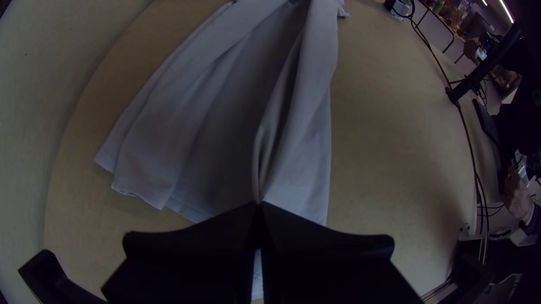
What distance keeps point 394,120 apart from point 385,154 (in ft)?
0.21

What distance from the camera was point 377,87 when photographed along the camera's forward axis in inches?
9.44

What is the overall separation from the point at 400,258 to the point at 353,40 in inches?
13.79

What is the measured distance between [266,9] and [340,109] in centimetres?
21.9

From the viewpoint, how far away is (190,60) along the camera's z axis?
0.22m

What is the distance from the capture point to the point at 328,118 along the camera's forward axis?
20.4cm

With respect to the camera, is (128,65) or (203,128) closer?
(203,128)

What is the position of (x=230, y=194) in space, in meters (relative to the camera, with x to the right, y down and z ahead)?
(-0.025, 0.037, 0.175)

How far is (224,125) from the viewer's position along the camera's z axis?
198 mm

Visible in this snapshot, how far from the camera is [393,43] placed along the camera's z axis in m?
0.30

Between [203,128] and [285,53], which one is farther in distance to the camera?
[285,53]

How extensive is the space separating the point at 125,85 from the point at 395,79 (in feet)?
1.40

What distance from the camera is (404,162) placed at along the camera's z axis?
200mm

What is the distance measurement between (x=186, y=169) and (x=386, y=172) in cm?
22.3

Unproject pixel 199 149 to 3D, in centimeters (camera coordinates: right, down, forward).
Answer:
(-5.8, -0.5, 18.8)

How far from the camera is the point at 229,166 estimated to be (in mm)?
184

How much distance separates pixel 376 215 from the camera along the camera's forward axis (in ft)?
0.58

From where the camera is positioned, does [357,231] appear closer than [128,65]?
Yes

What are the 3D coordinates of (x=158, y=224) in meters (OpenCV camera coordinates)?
(-0.097, 0.069, 0.164)

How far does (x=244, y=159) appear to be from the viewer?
187 mm

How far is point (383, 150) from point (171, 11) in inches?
17.54
